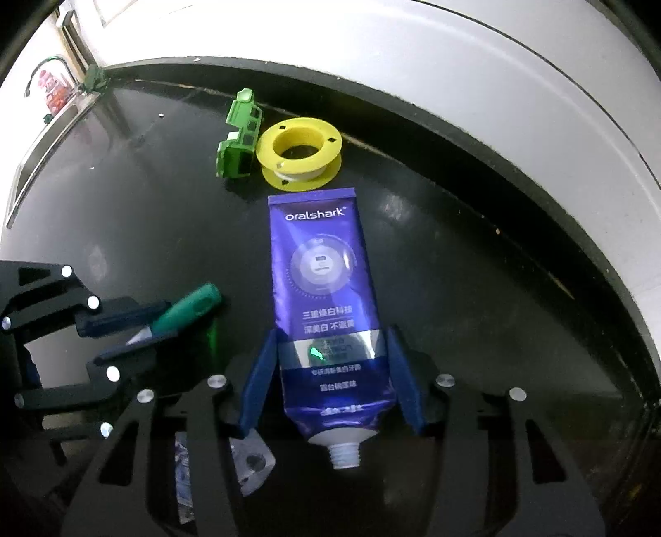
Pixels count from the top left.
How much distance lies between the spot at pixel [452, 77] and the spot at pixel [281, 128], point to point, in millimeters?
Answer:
121
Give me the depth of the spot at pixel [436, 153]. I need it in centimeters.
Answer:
14.5
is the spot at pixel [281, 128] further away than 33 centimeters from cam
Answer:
Nope
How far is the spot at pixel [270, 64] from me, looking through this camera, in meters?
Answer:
0.161
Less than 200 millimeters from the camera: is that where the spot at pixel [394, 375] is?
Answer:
Yep
